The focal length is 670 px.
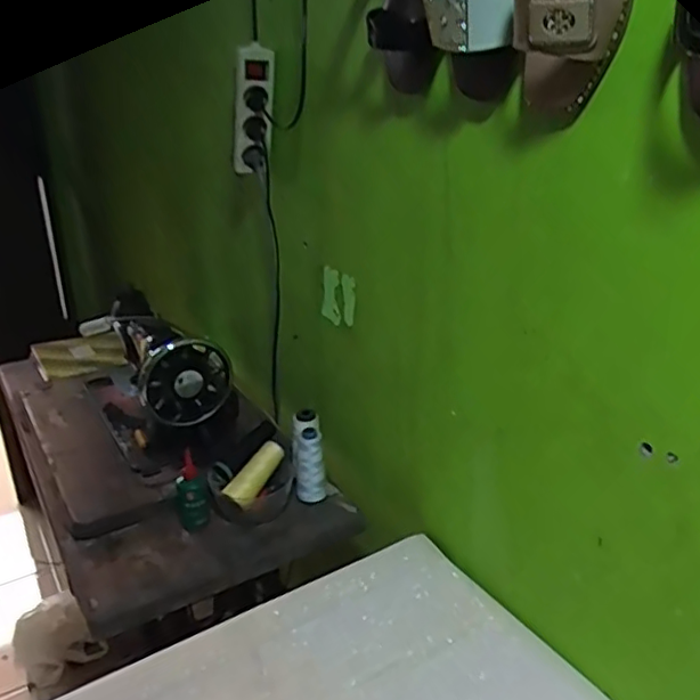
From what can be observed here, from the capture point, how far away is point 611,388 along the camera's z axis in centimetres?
60.9

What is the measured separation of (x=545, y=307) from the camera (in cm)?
65.4

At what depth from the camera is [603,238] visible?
571mm

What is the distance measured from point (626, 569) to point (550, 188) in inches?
14.42

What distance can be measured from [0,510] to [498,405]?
2.09 meters

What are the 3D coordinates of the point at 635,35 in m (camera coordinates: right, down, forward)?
(0.209, -0.230, 0.492)

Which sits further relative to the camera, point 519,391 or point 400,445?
point 400,445

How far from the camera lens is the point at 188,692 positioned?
695 mm

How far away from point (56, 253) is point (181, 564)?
68.26 inches

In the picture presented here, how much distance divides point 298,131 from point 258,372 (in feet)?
1.56

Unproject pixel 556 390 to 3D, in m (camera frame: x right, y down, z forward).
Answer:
(0.207, 0.040, 0.673)

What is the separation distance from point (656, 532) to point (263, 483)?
1.795ft

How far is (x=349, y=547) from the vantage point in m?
0.94

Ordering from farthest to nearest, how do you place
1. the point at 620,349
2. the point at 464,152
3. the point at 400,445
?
the point at 400,445
the point at 464,152
the point at 620,349

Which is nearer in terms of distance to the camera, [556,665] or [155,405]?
[556,665]

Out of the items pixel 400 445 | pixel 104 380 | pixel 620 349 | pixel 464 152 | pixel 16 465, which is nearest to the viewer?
pixel 620 349

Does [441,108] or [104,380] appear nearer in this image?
[441,108]

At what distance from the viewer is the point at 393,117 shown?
30.06 inches

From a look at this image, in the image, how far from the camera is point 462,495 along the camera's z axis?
0.85 meters

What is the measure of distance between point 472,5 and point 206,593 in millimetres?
736

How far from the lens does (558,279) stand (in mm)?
636

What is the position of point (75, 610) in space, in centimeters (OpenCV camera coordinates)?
(-62.3, 59.2, 152.9)

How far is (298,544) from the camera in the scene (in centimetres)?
93.1
